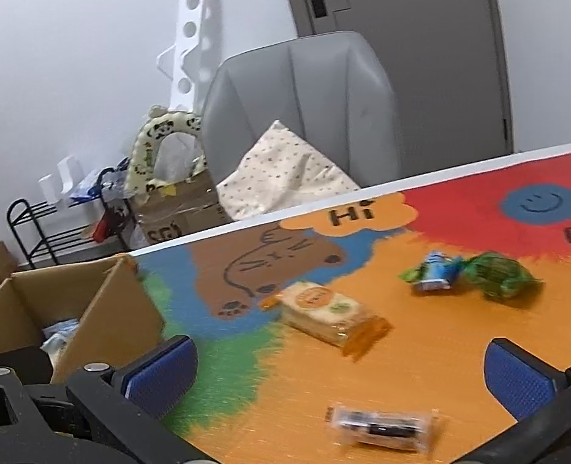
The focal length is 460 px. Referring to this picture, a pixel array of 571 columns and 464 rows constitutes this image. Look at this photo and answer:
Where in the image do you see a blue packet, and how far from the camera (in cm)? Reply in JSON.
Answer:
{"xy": [434, 271], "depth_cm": 36.2}

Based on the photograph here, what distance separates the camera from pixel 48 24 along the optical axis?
69.59 inches

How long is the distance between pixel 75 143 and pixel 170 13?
0.767m

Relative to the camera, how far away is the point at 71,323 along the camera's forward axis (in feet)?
1.329

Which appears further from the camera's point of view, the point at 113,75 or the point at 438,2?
the point at 113,75

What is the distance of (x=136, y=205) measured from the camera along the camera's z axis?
5.868ft

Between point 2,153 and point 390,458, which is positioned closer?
point 390,458

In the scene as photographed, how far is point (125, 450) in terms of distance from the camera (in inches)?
2.57

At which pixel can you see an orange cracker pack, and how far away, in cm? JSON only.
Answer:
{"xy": [326, 314], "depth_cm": 35.0}

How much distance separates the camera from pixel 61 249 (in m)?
2.311

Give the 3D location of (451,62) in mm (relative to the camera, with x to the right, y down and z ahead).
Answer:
(697, -731, 1786)

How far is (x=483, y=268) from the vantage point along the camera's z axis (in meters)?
0.331

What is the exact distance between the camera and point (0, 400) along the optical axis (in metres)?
0.080

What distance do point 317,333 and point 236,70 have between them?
0.872 metres

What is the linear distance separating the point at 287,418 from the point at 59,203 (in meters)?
1.959

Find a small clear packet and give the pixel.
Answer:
(381, 428)

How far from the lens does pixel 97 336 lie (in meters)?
0.303

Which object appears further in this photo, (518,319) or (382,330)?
(382,330)

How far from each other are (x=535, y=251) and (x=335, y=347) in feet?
0.667

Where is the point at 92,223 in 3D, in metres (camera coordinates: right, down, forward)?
(-0.991, -0.044, 2.214)

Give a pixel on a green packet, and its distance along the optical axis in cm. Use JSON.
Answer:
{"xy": [498, 277], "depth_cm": 32.3}
